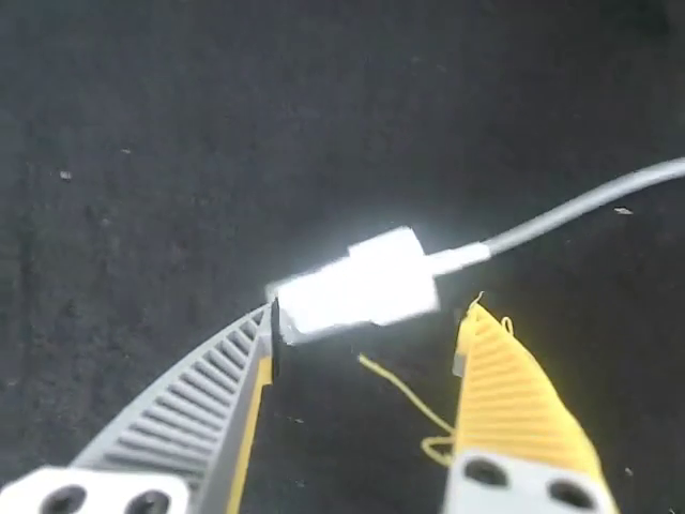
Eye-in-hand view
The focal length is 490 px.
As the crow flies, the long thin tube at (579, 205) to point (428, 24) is seven centimetres.
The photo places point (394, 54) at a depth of thirteen centimetres.
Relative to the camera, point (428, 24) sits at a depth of thirteen centimetres.
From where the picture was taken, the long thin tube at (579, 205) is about fourteen centimetres away.
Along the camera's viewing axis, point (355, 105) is thirteen centimetres out.
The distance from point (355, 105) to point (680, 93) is nine centimetres.
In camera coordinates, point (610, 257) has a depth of fourteen centimetres.
